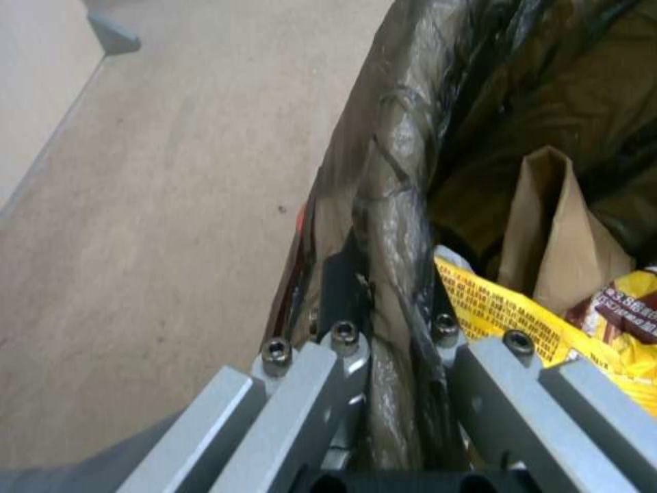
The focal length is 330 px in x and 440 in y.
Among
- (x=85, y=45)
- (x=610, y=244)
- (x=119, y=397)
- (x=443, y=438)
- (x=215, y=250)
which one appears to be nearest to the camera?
(x=443, y=438)

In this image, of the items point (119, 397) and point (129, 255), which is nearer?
point (119, 397)

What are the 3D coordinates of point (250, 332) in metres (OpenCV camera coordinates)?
(-0.143, 0.108, 0.599)

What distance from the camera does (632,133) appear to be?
0.718ft

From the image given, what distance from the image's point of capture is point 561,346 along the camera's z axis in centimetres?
20.6

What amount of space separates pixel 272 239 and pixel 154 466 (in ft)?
2.085

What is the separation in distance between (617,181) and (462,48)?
7.03 inches

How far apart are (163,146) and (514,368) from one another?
1.026 metres

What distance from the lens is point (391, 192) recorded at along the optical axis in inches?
4.47

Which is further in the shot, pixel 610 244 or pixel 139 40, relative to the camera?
pixel 139 40

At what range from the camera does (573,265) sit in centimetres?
23.1

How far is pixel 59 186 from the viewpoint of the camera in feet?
3.042

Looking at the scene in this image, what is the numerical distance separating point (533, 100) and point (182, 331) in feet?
1.976

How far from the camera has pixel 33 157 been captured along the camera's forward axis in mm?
1009

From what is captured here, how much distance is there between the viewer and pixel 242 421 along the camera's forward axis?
84 mm

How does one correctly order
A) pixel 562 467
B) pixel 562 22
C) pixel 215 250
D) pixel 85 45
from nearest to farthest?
pixel 562 467 < pixel 562 22 < pixel 215 250 < pixel 85 45

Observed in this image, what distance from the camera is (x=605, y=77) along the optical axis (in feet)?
0.681

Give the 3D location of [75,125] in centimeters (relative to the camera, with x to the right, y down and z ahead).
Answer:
(-83.6, -30.8, 109.0)

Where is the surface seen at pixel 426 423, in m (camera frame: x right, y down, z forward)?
(0.026, 0.035, 0.093)

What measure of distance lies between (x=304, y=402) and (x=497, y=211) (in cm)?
23.6

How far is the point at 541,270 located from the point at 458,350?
0.569ft

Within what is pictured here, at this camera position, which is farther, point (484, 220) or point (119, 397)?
point (119, 397)

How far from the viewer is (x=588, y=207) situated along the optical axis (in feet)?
0.819
